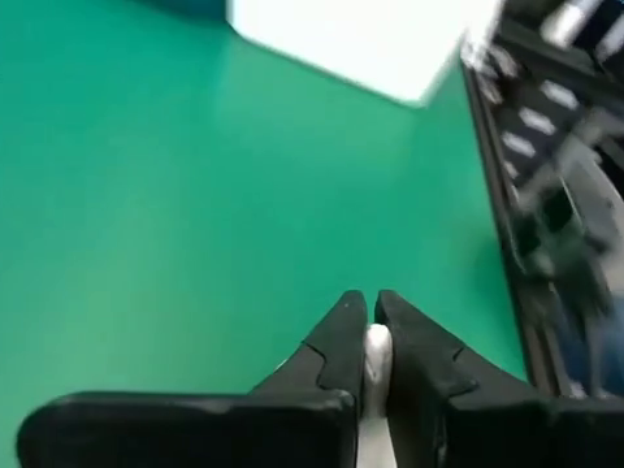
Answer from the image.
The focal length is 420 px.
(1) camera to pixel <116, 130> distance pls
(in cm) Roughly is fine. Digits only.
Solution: 22
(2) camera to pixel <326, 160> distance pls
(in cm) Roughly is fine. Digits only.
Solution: 26
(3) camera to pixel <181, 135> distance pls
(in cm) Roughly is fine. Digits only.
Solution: 24
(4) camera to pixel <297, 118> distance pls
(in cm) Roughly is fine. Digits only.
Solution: 29
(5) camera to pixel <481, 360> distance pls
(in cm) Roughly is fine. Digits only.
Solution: 7
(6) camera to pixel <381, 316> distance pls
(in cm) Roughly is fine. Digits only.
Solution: 9
